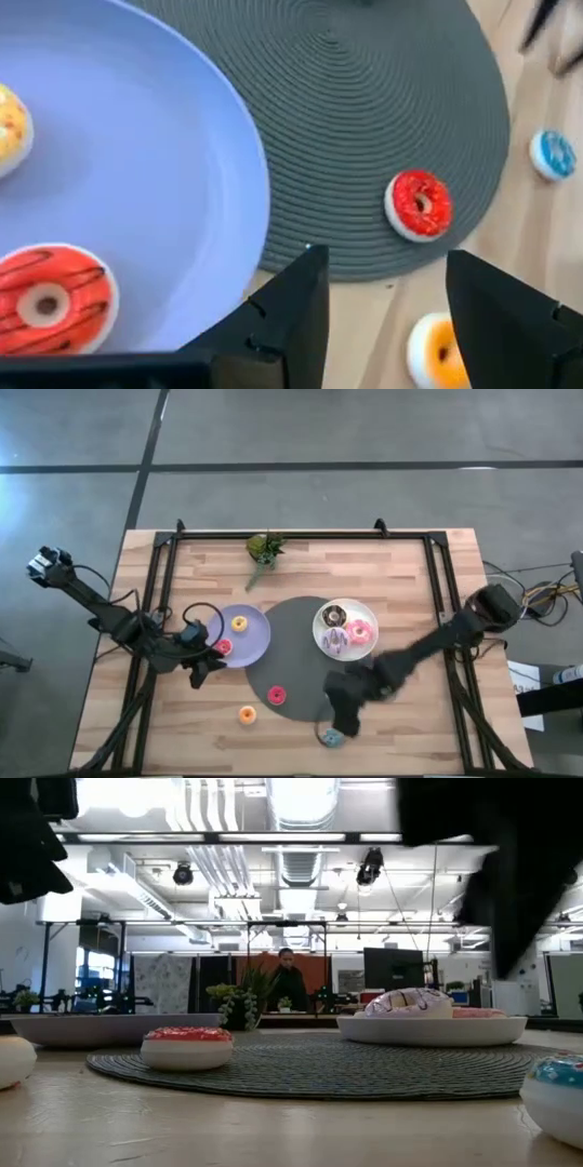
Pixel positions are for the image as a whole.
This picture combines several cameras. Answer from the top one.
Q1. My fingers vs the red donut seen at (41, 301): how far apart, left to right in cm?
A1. 14.0 cm left

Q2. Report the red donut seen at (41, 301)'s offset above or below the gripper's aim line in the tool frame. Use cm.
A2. 4.9 cm down

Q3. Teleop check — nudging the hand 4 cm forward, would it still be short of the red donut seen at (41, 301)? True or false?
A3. true

